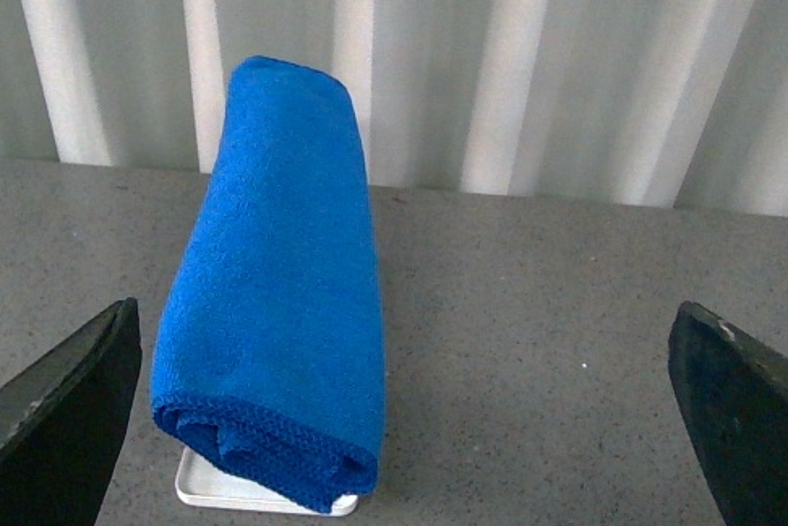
| axial distance tip to the white tray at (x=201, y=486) | 160 mm. |
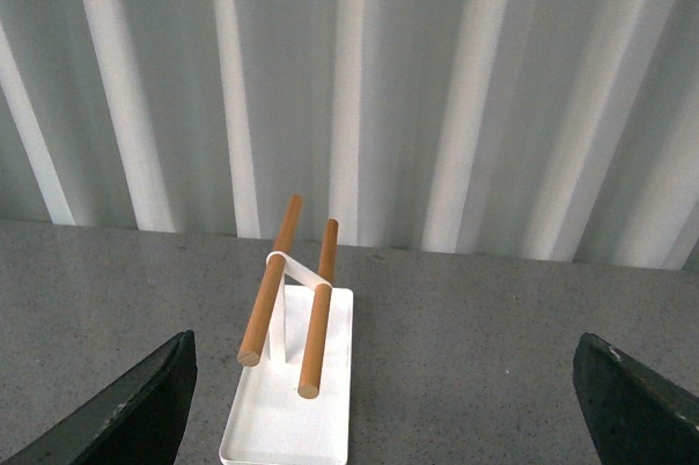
| axial distance tip to the white tray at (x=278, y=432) | 193 mm. |
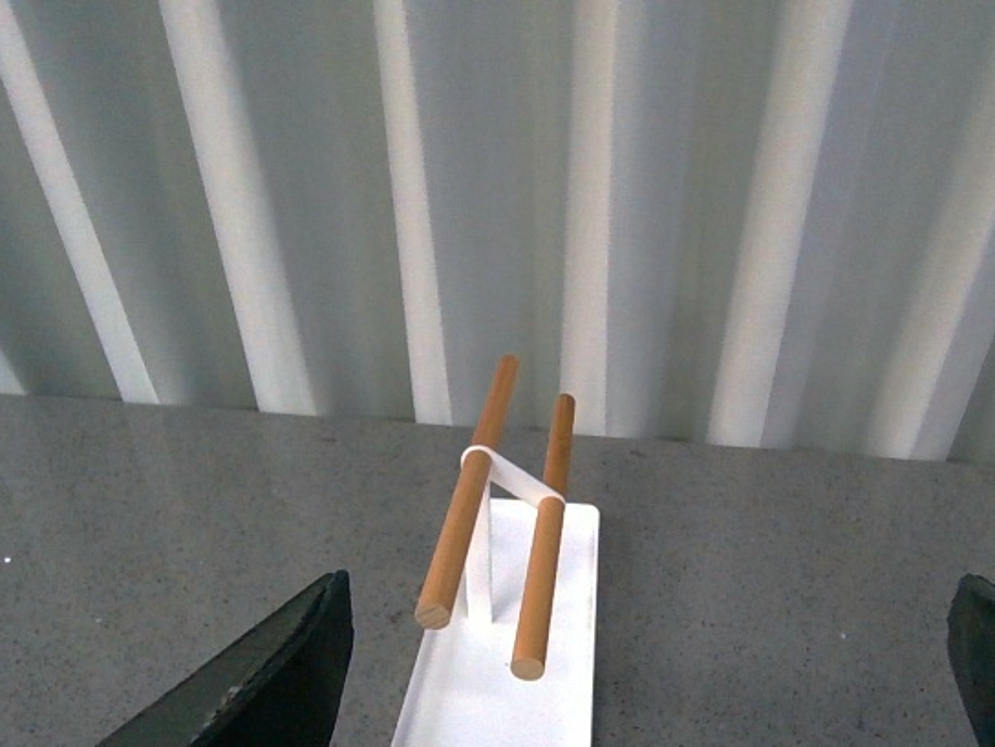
| axial distance tip to the white tray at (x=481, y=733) | 191 mm. |
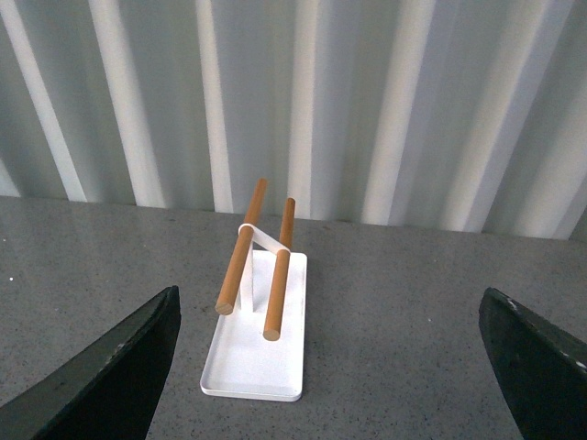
| axial distance tip to the white tray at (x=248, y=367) | 191 mm. |
